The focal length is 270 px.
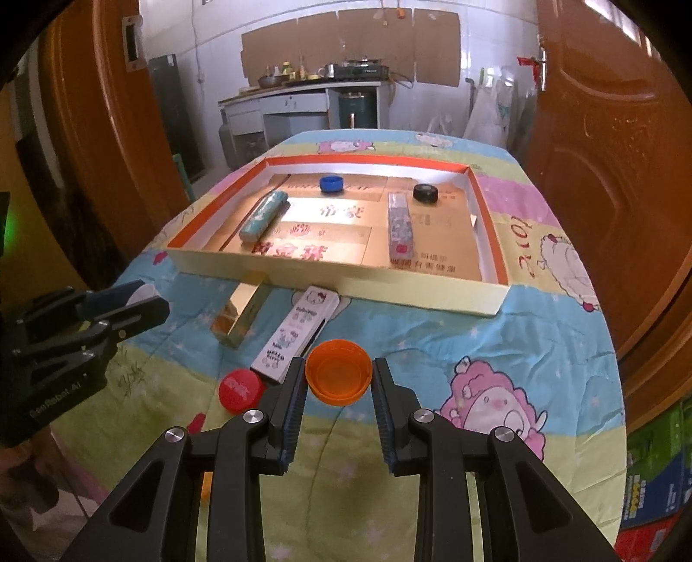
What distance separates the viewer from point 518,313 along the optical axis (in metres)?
0.176

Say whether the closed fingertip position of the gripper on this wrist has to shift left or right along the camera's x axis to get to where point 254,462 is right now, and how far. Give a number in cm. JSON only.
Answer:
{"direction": "left", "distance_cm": 2.5}

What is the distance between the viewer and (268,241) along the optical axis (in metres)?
0.258

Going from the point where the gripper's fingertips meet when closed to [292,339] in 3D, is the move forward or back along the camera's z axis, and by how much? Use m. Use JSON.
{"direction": "forward", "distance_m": 0.039}

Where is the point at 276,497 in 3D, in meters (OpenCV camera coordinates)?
(-0.035, 0.108, 0.110)

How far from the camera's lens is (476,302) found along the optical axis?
6.66 inches

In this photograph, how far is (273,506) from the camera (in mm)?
106

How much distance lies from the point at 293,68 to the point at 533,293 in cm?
236.4

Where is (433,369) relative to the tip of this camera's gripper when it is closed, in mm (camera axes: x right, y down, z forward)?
(56, 9, 26)

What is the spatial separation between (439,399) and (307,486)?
90 mm

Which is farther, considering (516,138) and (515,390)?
(516,138)

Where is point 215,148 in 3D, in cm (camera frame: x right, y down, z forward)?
(-134.1, -157.1, 229.2)

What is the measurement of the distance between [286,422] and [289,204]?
27.2cm

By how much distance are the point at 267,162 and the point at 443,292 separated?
0.335 meters

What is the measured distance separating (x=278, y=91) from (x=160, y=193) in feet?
5.187

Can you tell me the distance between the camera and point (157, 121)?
24.7cm

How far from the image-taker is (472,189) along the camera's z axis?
275 mm

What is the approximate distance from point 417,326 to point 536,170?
3.198 feet

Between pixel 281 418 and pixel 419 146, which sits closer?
pixel 281 418

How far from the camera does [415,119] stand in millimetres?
1630

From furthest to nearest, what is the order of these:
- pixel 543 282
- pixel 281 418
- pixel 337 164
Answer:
pixel 337 164 → pixel 543 282 → pixel 281 418

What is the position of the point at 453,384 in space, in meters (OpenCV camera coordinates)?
(0.069, 0.054, 0.147)

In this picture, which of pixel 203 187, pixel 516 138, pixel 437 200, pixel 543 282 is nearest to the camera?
pixel 543 282

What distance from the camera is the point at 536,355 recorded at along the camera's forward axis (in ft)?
0.491

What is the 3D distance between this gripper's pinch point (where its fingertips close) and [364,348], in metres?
0.043

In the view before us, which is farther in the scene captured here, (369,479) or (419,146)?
(419,146)

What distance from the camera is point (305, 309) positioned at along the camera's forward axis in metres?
0.184
